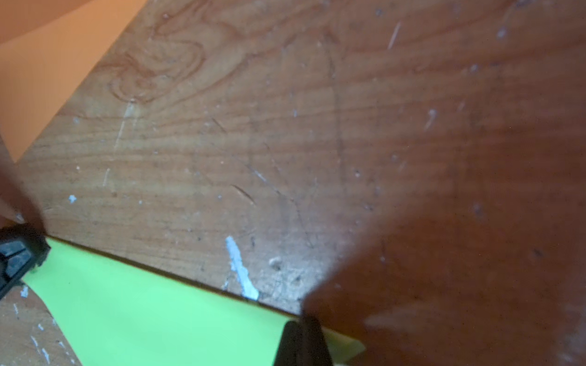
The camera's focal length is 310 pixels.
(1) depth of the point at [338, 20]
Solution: 7.6 cm
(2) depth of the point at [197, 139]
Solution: 10.4 cm
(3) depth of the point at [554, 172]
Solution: 6.4 cm
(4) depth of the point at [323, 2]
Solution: 7.6 cm
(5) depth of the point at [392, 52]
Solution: 7.2 cm
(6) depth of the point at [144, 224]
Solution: 12.5 cm
